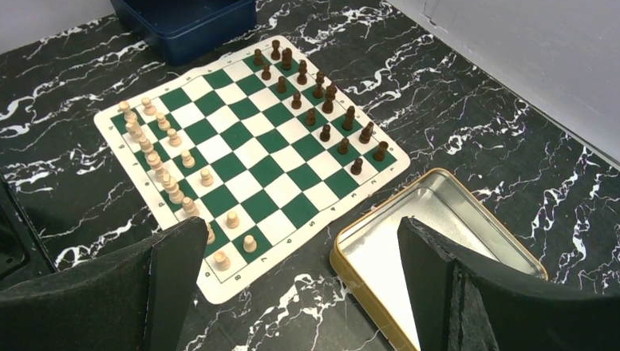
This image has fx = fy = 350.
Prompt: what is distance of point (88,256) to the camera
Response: approx. 40.4 cm

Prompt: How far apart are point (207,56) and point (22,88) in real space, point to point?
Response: approx. 27.1 cm

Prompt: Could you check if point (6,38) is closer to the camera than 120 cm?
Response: yes

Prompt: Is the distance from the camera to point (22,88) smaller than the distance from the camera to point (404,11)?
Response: yes

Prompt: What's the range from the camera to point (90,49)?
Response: approx. 57.0 cm

